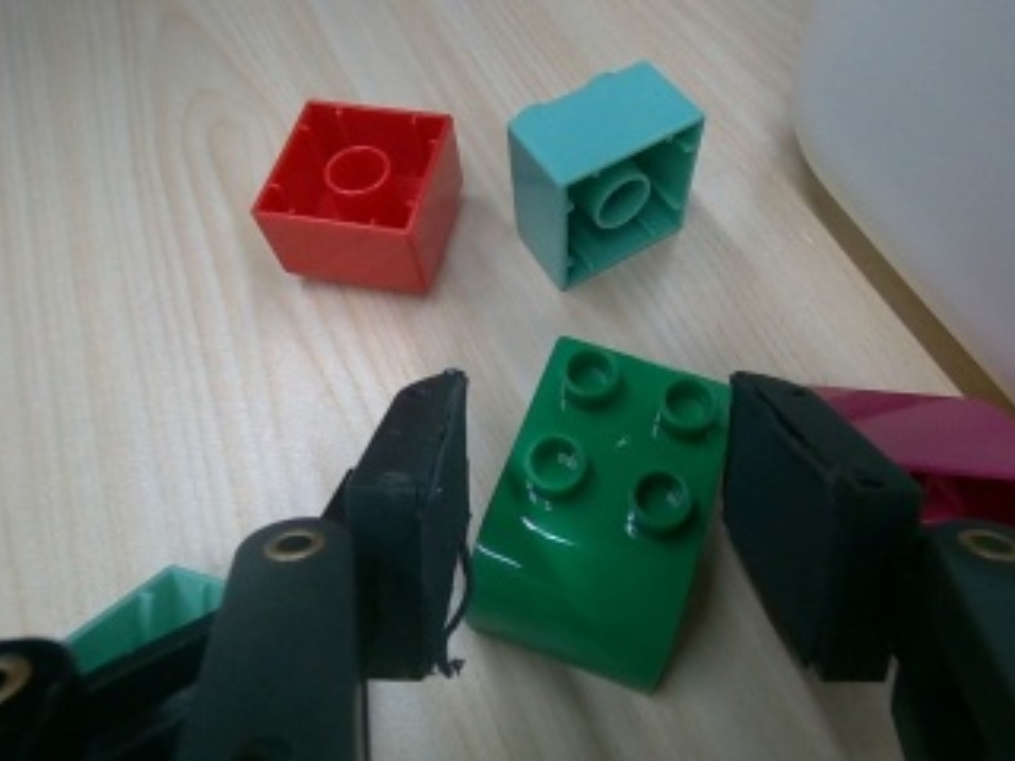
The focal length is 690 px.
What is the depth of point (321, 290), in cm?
14.7
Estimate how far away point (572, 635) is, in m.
0.102
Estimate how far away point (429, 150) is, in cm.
14.0
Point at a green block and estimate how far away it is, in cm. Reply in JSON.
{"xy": [597, 518], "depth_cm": 10.2}
